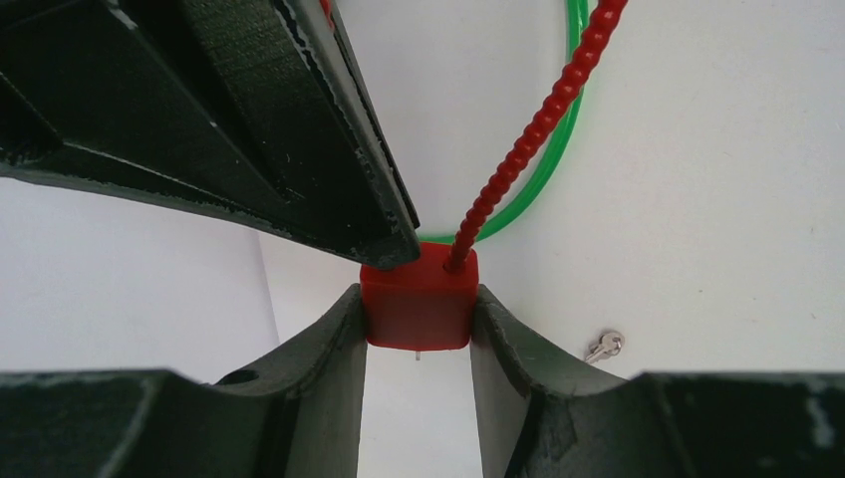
- Given the gripper's current pointing direction, how far ahead of the fingertips is the small silver key at (x=604, y=346)? Reply in plain English.
- It's 57 millimetres.
- In the photo, does the small silver key at (x=604, y=346) appear to the left of the hand?
- nope
